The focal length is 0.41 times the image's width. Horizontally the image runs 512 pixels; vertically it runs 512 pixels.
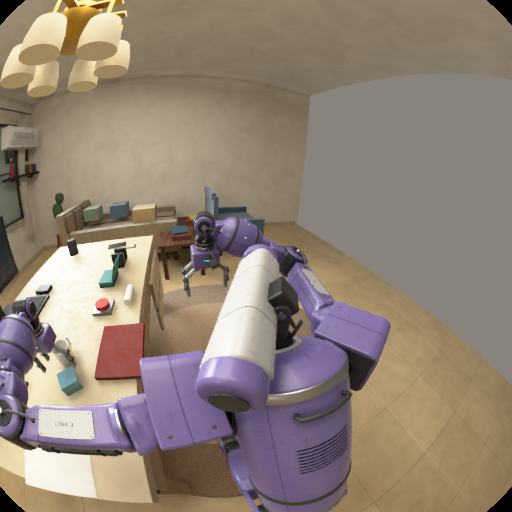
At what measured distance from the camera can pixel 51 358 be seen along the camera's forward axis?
492 millimetres

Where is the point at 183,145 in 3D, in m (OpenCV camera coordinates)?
(-1.347, -2.052, 3.325)

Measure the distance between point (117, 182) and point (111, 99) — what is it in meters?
1.657

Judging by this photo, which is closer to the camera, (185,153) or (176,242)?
(176,242)

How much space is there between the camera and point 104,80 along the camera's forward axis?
2041 millimetres

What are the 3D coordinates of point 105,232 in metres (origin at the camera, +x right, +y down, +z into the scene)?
(-2.071, -0.323, 2.328)

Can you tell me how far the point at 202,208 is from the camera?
13.172 ft

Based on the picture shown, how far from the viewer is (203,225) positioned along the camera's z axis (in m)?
0.596

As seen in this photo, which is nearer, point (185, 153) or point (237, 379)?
point (237, 379)

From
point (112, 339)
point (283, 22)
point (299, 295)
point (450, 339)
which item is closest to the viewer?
point (299, 295)

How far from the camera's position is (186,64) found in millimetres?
2235

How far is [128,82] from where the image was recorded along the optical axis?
2319mm

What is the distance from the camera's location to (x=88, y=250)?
139.1 cm

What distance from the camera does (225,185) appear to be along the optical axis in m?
3.981

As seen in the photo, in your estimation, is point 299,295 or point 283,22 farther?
point 283,22

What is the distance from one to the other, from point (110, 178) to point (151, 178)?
2.733ft

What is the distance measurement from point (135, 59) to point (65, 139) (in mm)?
2007

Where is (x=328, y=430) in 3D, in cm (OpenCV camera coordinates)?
(10.5, 25.3, 21.3)

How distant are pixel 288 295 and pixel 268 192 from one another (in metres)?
4.352

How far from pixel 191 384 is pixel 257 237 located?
47.8 centimetres

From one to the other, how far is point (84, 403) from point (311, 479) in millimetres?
717

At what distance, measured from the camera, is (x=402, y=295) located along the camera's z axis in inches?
96.29

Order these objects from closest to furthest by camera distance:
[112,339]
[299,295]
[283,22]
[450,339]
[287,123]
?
[299,295] → [112,339] → [283,22] → [450,339] → [287,123]
